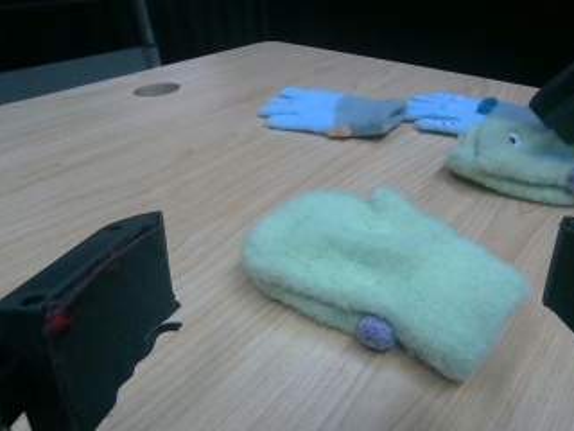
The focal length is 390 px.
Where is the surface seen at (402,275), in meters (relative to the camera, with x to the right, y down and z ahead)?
(0.047, 0.024, 0.155)

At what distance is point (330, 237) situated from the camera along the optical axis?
0.551 ft

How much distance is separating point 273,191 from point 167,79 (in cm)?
30.0

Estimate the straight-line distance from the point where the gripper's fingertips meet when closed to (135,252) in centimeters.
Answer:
5.9

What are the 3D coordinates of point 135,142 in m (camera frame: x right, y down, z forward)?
(-0.122, -0.059, 0.326)

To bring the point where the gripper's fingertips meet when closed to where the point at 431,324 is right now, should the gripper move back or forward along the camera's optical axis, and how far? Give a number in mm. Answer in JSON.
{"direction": "forward", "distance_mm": 24}

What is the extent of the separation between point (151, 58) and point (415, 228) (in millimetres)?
1480

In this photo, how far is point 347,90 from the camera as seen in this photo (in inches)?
15.91

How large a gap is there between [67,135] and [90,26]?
130.6 centimetres

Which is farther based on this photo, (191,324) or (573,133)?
(573,133)

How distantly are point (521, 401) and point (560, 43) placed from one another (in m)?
0.482

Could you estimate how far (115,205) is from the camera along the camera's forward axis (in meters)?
0.249

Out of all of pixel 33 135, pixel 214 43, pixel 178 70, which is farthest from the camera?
pixel 214 43

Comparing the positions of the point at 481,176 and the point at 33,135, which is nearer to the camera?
the point at 481,176

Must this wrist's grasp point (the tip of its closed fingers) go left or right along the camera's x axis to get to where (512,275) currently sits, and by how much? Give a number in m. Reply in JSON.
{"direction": "right", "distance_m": 0.072}

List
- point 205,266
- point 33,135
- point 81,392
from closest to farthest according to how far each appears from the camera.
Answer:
point 81,392 < point 205,266 < point 33,135

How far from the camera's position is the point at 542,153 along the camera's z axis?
219 millimetres

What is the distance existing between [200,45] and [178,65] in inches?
31.45

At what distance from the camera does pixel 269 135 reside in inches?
12.67

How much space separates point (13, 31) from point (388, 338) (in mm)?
1706

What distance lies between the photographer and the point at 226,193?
0.252 meters

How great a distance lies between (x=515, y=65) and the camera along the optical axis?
0.486 meters

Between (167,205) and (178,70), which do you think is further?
(178,70)

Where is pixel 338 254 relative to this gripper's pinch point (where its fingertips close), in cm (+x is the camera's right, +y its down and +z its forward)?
(0.2, 0.9, 5.1)

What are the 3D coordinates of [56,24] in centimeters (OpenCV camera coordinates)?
(-78.4, -65.4, 139.6)

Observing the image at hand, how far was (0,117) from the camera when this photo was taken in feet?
1.300

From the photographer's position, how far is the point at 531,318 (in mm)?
154
